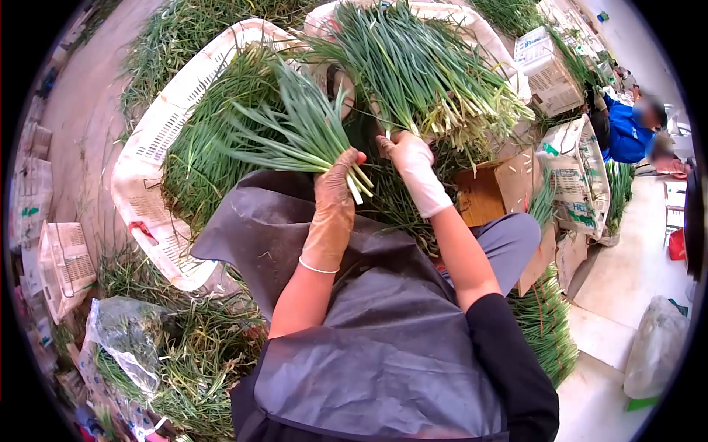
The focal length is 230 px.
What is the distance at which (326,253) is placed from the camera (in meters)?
0.337

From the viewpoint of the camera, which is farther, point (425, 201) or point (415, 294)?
point (425, 201)

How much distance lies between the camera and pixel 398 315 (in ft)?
1.033

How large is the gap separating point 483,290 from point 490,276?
0.043m

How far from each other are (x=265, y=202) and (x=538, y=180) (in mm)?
882

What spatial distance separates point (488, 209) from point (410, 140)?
55.0cm

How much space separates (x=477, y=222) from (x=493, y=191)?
18.6 centimetres

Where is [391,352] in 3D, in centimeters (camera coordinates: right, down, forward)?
(3.8, 14.4, 22.1)

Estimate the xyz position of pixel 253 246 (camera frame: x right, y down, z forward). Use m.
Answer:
(-0.154, 0.033, 0.310)

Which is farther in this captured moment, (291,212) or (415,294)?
(291,212)

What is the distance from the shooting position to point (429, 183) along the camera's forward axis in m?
0.377

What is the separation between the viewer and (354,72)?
42.5 cm

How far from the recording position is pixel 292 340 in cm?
24.3

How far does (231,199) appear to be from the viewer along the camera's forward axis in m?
0.302

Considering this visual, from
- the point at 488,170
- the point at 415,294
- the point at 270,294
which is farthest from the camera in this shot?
the point at 488,170

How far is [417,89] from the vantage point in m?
0.421

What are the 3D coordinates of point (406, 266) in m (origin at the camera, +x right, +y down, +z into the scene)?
(0.107, 0.093, 0.478)

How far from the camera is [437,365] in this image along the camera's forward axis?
0.644 feet

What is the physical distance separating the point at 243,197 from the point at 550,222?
99.1 cm

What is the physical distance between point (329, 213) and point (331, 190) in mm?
33

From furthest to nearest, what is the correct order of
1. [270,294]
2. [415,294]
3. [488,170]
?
1. [488,170]
2. [270,294]
3. [415,294]

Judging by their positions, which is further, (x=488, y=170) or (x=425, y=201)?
(x=488, y=170)

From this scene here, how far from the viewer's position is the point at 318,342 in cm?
24.1
